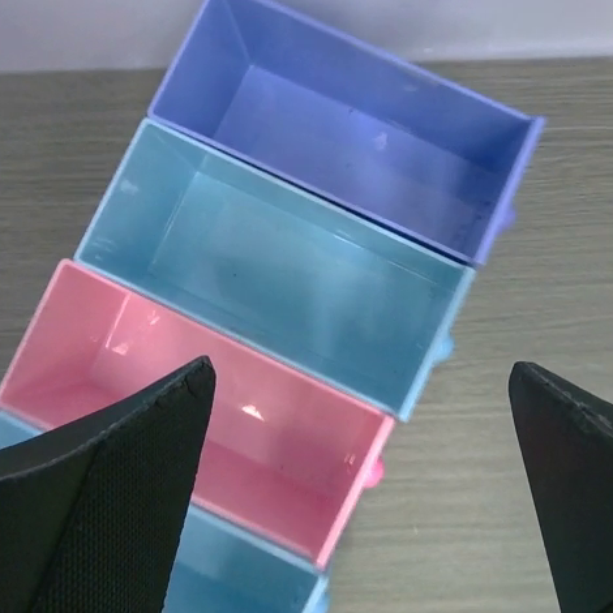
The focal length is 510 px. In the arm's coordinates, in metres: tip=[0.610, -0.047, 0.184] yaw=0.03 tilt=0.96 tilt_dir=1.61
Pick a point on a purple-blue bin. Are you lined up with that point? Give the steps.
Purple-blue bin: pixel (416, 153)
Where the gripper would land, going straight down: (370, 356)
Gap right in the picture ≈ 0.027 m
Gap up in the picture ≈ 0.121 m
Picture right, in the arm's axes = (cos(yaw), sin(yaw)) = (cos(0.03), sin(0.03)) = (1.000, 0.030)
Picture up, in the arm's axes = (-sin(yaw), cos(yaw)) = (-0.030, 1.000)
Move = gap right × picture right + gap up × picture up = 0.027 × (1.000, 0.030) + 0.121 × (-0.030, 1.000) = (0.023, 0.122) m
Goal = tip + move = (0.610, -0.047) + (0.023, 0.122) = (0.633, 0.075) m
Distance to move = √(0.023² + 0.122²) = 0.124 m
Lined up (within 0.02 m)? 0.124 ≥ 0.02, so no
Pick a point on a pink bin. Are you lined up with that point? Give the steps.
Pink bin: pixel (294, 446)
Where the gripper would land, going straight down: (370, 356)
Gap right in the picture ≈ -0.046 m
Gap up in the picture ≈ -0.053 m
Picture right, in the arm's axes = (cos(yaw), sin(yaw)) = (cos(0.03), sin(0.03)) = (1.000, 0.030)
Picture up, in the arm's axes = (-sin(yaw), cos(yaw)) = (-0.030, 1.000)
Move = gap right × picture right + gap up × picture up = -0.046 × (1.000, 0.030) + (-0.053) × (-0.030, 1.000) = (-0.044, -0.054) m
Goal = tip + move = (0.610, -0.047) + (-0.044, -0.054) = (0.566, -0.101) m
Distance to move = √((-0.044)² + (-0.054)²) = 0.070 m
Lined up (within 0.02 m)? 0.070 ≥ 0.02, so no
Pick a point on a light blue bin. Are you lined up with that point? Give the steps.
Light blue bin: pixel (213, 238)
Where the gripper would land, going straight down: (370, 356)
Gap right in the picture ≈ -0.094 m
Gap up in the picture ≈ 0.070 m
Picture right, in the arm's axes = (cos(yaw), sin(yaw)) = (cos(0.03), sin(0.03)) = (1.000, 0.030)
Picture up, in the arm's axes = (-sin(yaw), cos(yaw)) = (-0.030, 1.000)
Move = gap right × picture right + gap up × picture up = -0.094 × (1.000, 0.030) + 0.070 × (-0.030, 1.000) = (-0.096, 0.067) m
Goal = tip + move = (0.610, -0.047) + (-0.096, 0.067) = (0.514, 0.020) m
Distance to move = √((-0.096)² + 0.067²) = 0.117 m
Lined up (within 0.02 m)? 0.117 ≥ 0.02, so no
